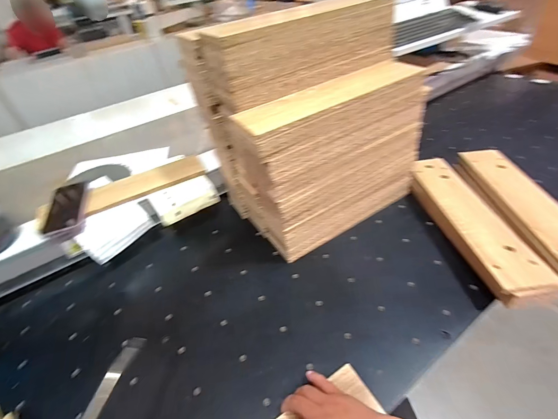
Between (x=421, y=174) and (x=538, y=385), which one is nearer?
(x=421, y=174)

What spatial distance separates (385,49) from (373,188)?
0.286m

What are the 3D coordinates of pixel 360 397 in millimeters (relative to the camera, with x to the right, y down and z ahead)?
(114, 260, 381)

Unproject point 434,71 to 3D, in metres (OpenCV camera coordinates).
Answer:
(0.577, -0.511, 1.022)

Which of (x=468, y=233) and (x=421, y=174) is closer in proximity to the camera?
(x=468, y=233)

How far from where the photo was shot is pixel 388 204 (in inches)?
27.11

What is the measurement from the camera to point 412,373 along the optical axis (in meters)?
0.432

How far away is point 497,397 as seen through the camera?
1.072 m

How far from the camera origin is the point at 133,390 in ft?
1.442

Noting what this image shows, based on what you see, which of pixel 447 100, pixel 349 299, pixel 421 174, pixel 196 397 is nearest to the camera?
pixel 196 397

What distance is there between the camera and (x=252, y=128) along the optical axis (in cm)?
40.9

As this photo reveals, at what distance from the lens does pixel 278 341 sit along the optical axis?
0.477m

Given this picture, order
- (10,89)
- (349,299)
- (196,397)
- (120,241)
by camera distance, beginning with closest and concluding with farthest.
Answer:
(196,397)
(349,299)
(120,241)
(10,89)

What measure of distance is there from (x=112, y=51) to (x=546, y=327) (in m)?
2.978

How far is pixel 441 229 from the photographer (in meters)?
0.614

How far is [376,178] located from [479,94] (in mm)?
807

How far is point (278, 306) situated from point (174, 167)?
17.67 inches

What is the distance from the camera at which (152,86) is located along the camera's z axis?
6.948ft

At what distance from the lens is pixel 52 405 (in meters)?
0.439

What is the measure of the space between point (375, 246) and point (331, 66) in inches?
14.95

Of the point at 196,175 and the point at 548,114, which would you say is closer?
the point at 196,175

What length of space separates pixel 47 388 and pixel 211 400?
0.283 meters

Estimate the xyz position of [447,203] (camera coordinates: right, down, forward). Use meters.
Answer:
(0.365, -0.013, 0.596)
